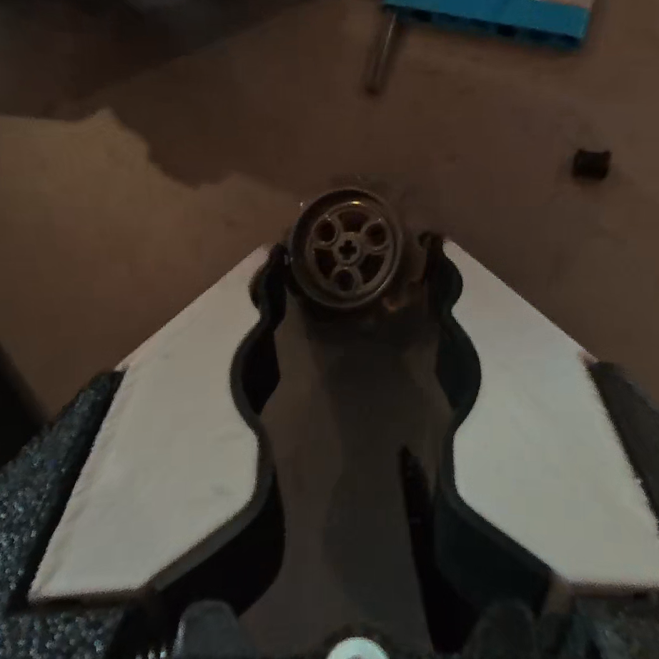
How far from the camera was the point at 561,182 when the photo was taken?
147 millimetres

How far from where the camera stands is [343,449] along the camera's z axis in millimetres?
154

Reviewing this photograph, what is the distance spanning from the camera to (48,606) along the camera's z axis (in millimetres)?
65

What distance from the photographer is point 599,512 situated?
0.07m

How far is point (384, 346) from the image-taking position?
154 millimetres

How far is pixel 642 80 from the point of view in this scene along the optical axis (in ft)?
0.47

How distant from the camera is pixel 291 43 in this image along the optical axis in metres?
0.17

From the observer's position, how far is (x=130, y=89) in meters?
0.18

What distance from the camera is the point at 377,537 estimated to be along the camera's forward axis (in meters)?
0.15
